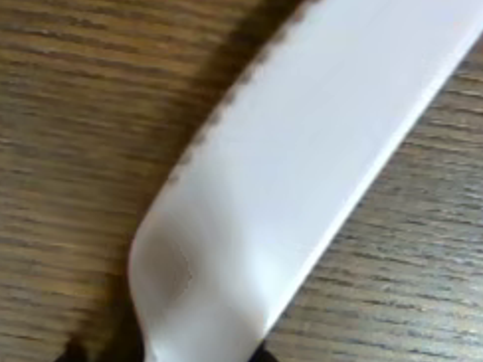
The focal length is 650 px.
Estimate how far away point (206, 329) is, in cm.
9.0
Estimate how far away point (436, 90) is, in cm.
7.6
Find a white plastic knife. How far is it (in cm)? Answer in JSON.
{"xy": [311, 123], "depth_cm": 7.7}
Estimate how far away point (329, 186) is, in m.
0.08
